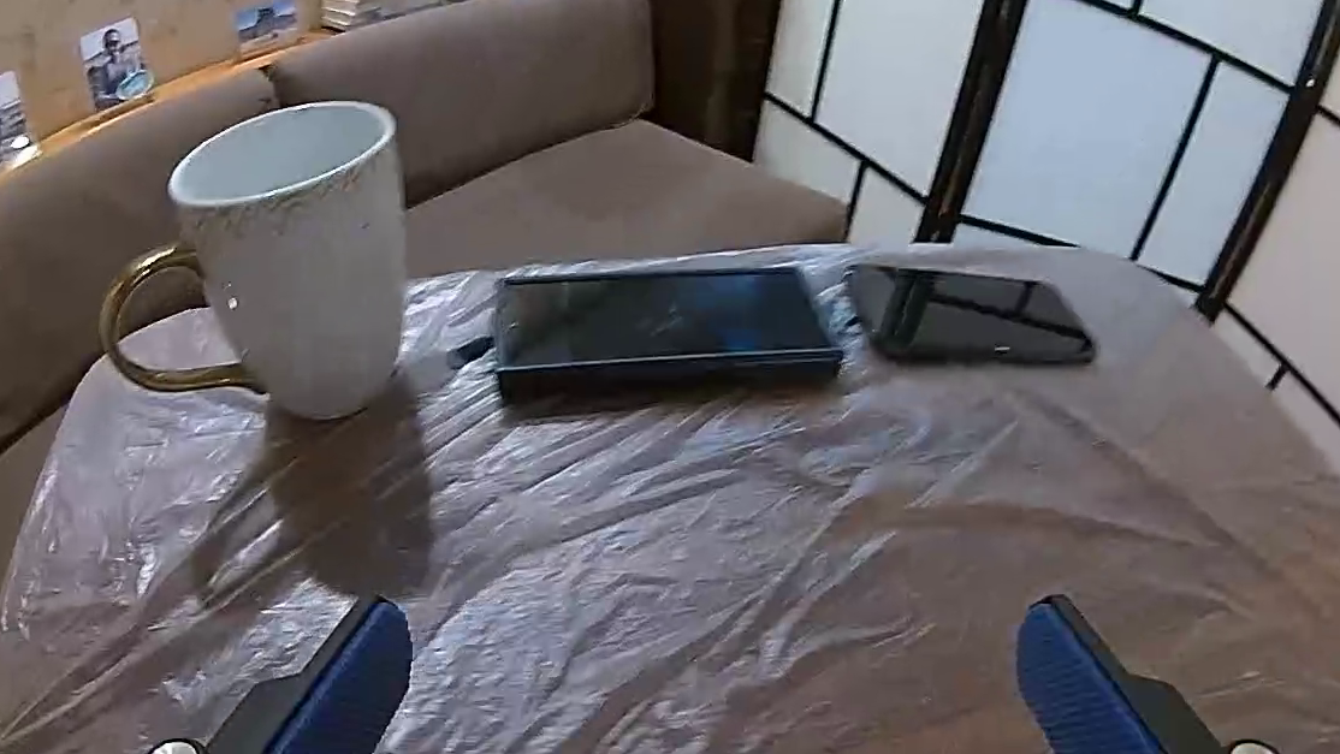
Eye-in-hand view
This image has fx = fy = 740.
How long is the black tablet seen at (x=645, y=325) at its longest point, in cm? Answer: 14.9 cm
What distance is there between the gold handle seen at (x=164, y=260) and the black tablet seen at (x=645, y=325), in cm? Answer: 20.3 cm
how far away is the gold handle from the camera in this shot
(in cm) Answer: 19.8 cm
